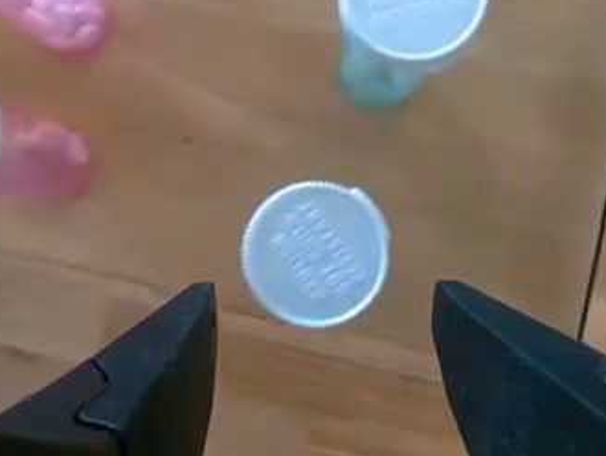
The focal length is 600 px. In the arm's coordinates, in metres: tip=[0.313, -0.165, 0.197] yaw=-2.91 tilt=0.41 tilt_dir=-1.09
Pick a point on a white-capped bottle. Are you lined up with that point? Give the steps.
White-capped bottle: at (316, 250)
Where the gripper would land: (335, 304)
Error right in the image ≈ -0.003 m
Error up in the image ≈ 0.011 m
Image right, in the arm's axes = (cos(yaw), sin(yaw)) = (cos(-2.91), sin(-2.91)) = (-0.973, -0.230)
Image up, in the arm's axes = (-sin(yaw), cos(yaw)) = (0.230, -0.973)
Move = error right * image right + error up * image up = -0.003 * (-0.973, -0.230) + 0.011 * (0.230, -0.973) = (0.005, -0.010) m
New position = tip + move = (0.313, -0.165) + (0.005, -0.010) = (0.318, -0.175) m
Length of the move = sqrt(0.005^2 + (-0.010)^2) = 0.011 m
Lined up (within 0.02 m)? 0.011 < 0.02, so yes
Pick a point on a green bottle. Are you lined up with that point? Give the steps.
Green bottle: at (412, 0)
Where the gripper would land: (335, 304)
Error right in the image ≈ 0.014 m
Error up in the image ≈ 0.054 m
Image right, in the arm's axes = (cos(yaw), sin(yaw)) = (cos(-2.91), sin(-2.91)) = (-0.973, -0.230)
Image up, in the arm's axes = (-sin(yaw), cos(yaw)) = (0.230, -0.973)
Move = error right * image right + error up * image up = 0.014 * (-0.973, -0.230) + 0.054 * (0.230, -0.973) = (-0.001, -0.056) m
New position = tip + move = (0.313, -0.165) + (-0.001, -0.056) = (0.312, -0.221) m
Length of the move = sqrt((-0.001)^2 + (-0.056)^2) = 0.056 m
Lined up (within 0.02 m)? 0.056 >= 0.02, so no
